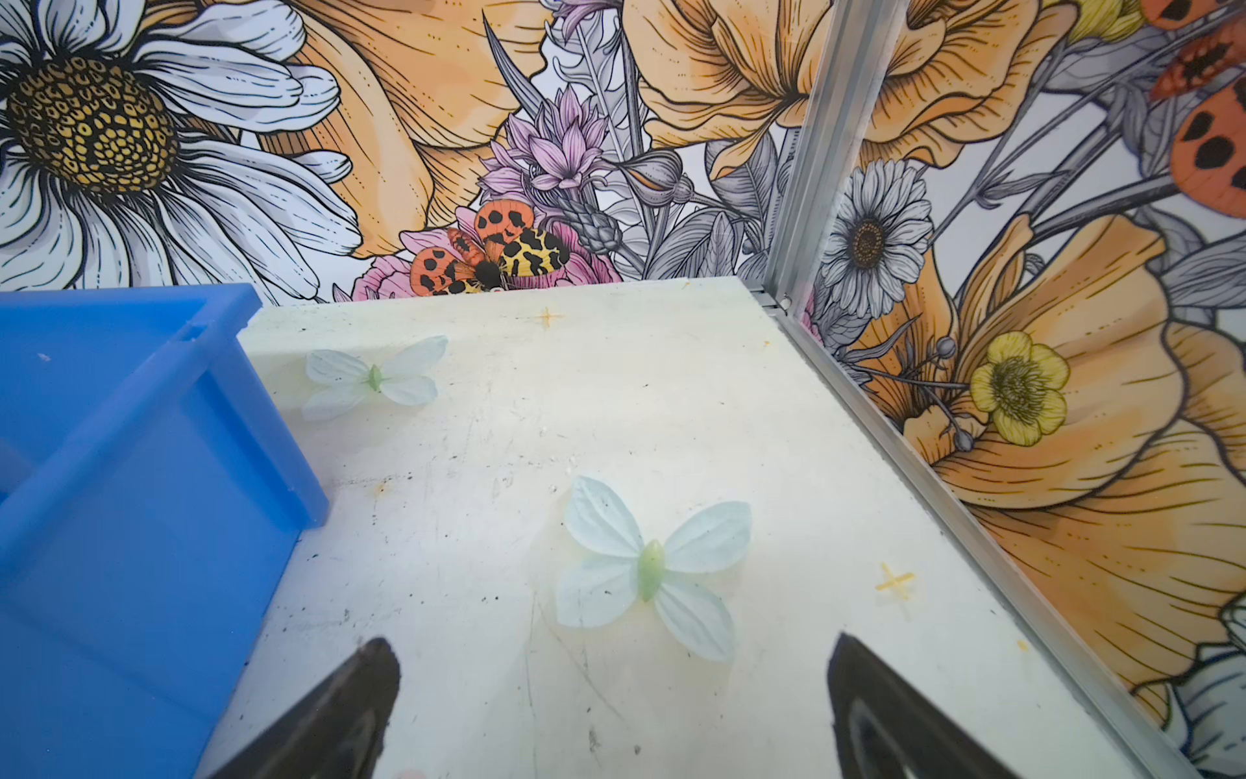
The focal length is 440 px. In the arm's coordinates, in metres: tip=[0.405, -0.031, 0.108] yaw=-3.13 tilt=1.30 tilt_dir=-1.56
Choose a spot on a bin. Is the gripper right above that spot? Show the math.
Bin: pixel (134, 439)
Going straight down, the gripper lands at: (603, 772)
Gap right in the picture ≈ -0.141 m
Gap up in the picture ≈ 0.058 m
Picture right, in the arm's axes = (cos(yaw), sin(yaw)) = (cos(-3.13), sin(-3.13)) = (-1.000, -0.012)
Picture up, in the arm's axes = (-sin(yaw), cos(yaw)) = (0.012, -1.000)
Move = gap right × picture right + gap up × picture up = -0.141 × (-1.000, -0.012) + 0.058 × (0.012, -1.000) = (0.142, -0.056) m
Goal = tip + move = (0.405, -0.031) + (0.142, -0.056) = (0.547, -0.087) m
Length of the move = √(0.142² + (-0.056)²) = 0.153 m
Lined up (within 0.02 m)? 0.153 ≥ 0.02, so no
